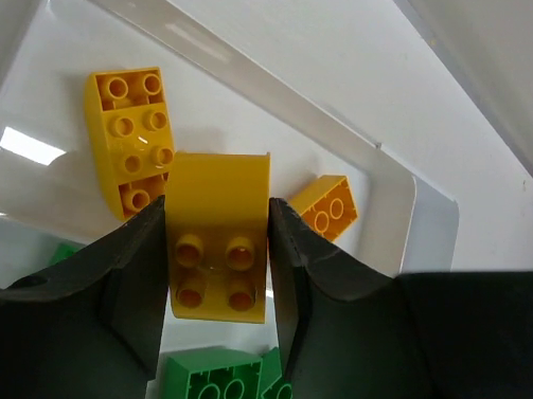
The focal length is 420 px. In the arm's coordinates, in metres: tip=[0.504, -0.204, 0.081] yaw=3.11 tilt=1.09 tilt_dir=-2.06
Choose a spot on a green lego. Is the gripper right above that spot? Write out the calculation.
Green lego: pixel (212, 377)
Going straight down, the gripper lands at: (143, 198)
Gap right in the picture ≈ 0.029 m
Gap up in the picture ≈ -0.088 m
Picture right, in the arm's axes = (cos(yaw), sin(yaw)) = (cos(3.11), sin(3.11)) = (-1.000, 0.032)
Picture up, in the arm's axes = (-sin(yaw), cos(yaw)) = (-0.032, -1.000)
Move = gap right × picture right + gap up × picture up = 0.029 × (-1.000, 0.032) + (-0.088) × (-0.032, -1.000) = (-0.026, 0.089) m
Goal = tip + move = (0.504, -0.204) + (-0.026, 0.089) = (0.478, -0.115) m
Distance to move = √((-0.026)² + 0.089²) = 0.093 m
Lined up (within 0.02 m)? 0.093 ≥ 0.02, so no
